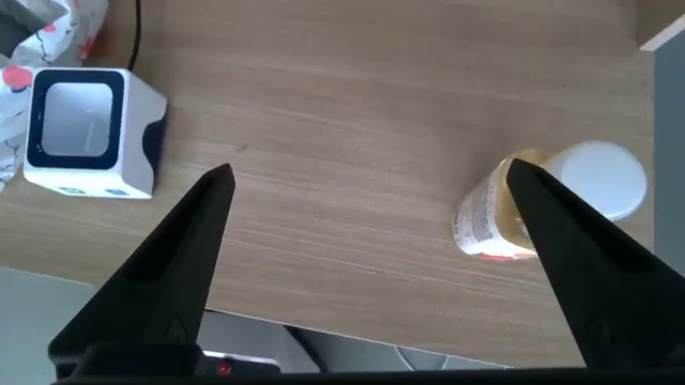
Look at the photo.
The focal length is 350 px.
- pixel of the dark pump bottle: not in view
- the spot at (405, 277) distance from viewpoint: 333 millimeters
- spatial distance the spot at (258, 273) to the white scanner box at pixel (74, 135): 204 millimeters
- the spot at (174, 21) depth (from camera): 400 millimeters
